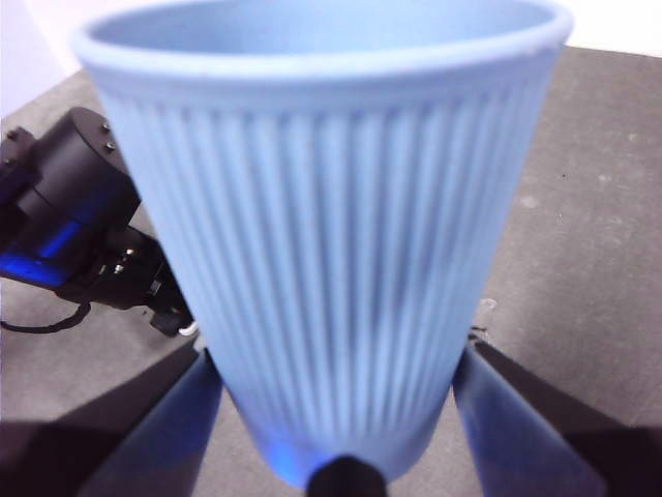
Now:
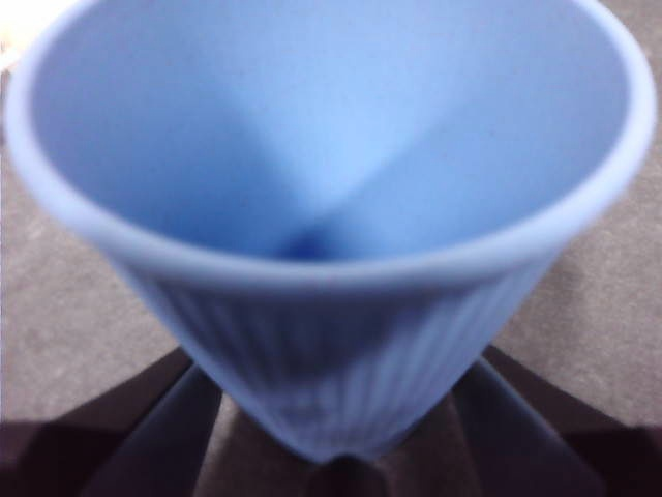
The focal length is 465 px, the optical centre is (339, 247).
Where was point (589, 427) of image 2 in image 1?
on the gripper
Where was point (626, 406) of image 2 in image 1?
[545, 342]
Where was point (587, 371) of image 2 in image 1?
[533, 330]
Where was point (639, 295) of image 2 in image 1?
[562, 305]
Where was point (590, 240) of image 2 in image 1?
[547, 283]
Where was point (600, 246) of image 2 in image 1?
[551, 286]
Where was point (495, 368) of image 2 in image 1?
on the gripper
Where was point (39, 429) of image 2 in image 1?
on the gripper
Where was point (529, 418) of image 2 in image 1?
on the gripper
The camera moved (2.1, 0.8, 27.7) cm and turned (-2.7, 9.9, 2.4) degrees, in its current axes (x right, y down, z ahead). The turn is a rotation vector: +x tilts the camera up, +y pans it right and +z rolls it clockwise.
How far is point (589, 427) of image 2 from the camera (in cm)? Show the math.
Match in image 1: it moves with the camera, so can't triangulate
Estimated depth ~ 8.1 cm
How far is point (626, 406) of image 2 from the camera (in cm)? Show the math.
Match in image 1: (545, 342)
Lens distortion: small
Without the rotation = (545, 342) rotated by (2.7, -9.9, -2.4) degrees = (457, 308)
Disparity in x = 457 - 626 = -169 px
Pixels from centre = 457 - 339 = 118 px
Depth = (focal length * move right - pixels from centre * move ahead) / disparity = (465 * 2.1 - 118 * 27.7) / (-169) = (976.5 - 3268.6) / (-169) = -2292.1 / (-169) = 13.6 cm
